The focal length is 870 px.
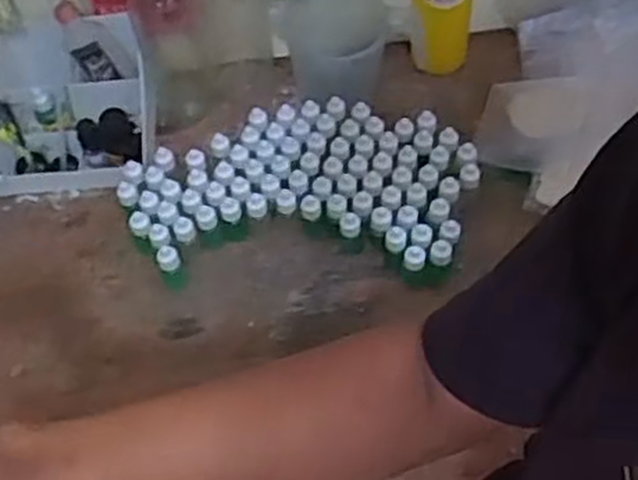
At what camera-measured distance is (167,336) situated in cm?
78.3

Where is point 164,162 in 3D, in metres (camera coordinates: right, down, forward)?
(-0.147, -0.074, 0.824)

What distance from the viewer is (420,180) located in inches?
31.50

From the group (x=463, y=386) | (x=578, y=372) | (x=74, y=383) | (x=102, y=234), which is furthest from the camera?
(x=102, y=234)

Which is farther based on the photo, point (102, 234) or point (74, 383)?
point (102, 234)

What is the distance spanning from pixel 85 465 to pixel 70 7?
0.578 m

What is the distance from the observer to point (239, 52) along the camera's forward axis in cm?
92.7

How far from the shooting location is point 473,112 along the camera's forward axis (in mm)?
995

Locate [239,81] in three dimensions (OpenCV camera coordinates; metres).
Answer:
(-0.085, -0.171, 0.928)

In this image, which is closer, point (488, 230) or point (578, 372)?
point (578, 372)

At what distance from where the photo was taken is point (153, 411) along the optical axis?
0.387m

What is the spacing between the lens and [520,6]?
913 millimetres

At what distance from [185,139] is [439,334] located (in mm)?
525

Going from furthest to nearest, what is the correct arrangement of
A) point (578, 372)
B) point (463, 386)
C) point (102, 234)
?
point (102, 234) → point (463, 386) → point (578, 372)

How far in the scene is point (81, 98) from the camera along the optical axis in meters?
0.879

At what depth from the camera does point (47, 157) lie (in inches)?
34.18

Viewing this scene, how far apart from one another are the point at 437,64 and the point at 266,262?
0.910 ft

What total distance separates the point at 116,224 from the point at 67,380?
164 mm

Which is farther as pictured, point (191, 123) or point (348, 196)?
point (191, 123)

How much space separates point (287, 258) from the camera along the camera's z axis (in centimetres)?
82.3

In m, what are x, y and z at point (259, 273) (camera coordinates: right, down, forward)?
(-0.056, 0.031, 0.818)

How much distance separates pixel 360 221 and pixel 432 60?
0.712 ft

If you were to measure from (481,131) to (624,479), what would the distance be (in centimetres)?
59.5
